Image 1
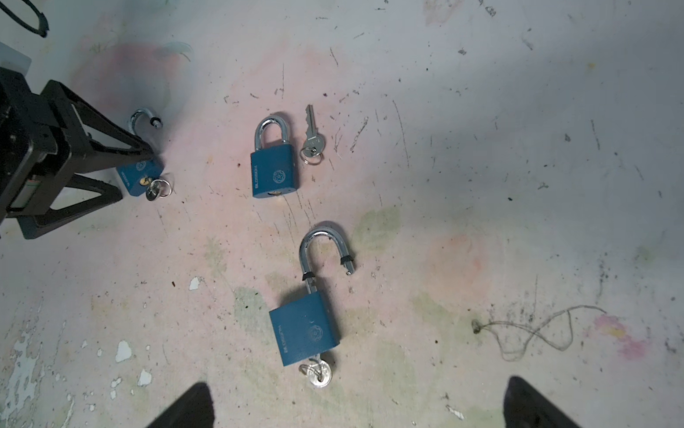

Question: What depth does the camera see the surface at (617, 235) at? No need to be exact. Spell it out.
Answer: Seventeen centimetres.

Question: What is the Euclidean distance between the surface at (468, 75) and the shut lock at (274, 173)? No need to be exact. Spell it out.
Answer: Sixteen centimetres.

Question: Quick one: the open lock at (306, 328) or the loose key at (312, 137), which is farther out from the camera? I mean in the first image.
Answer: The loose key.

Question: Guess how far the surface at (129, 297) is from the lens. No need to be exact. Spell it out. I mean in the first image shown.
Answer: Twenty-nine centimetres.

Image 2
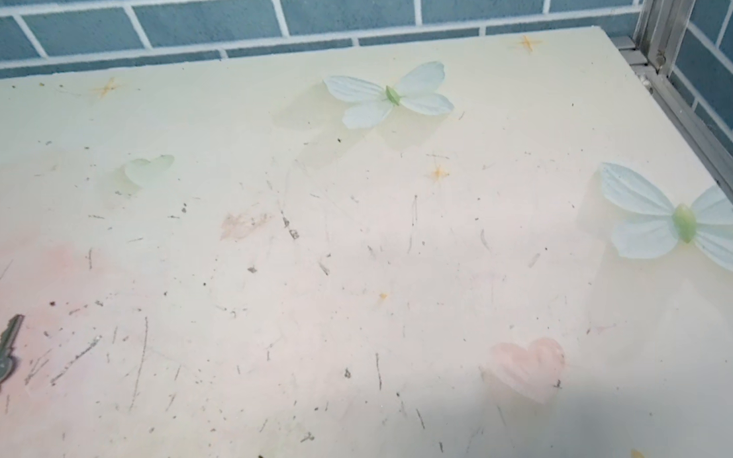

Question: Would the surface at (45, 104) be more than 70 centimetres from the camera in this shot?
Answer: No.

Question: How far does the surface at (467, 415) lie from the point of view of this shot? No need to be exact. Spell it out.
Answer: Twenty centimetres.

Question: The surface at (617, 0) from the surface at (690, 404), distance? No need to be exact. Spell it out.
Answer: Thirty-nine centimetres.

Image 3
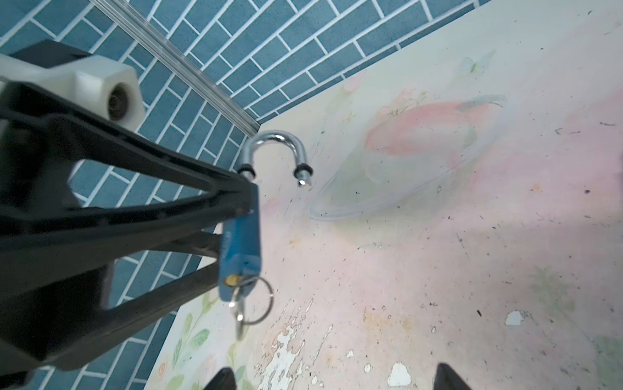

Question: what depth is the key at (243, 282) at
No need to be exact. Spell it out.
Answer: Eleven centimetres.

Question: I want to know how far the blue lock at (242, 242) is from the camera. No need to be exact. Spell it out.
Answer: Eleven centimetres.

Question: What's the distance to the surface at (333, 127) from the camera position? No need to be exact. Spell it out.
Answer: Fifty-one centimetres.

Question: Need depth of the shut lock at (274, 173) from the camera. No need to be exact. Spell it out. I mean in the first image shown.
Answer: Twenty-four centimetres.

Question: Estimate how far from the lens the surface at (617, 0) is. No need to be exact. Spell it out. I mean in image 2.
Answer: Forty-two centimetres.

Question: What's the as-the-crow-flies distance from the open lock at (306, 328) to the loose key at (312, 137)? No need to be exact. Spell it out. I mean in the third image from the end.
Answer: Fourteen centimetres.

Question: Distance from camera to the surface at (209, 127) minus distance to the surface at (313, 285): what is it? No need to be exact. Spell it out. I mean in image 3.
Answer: Thirty-nine centimetres.

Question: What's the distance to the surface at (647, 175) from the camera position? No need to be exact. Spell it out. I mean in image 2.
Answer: Twenty-eight centimetres.

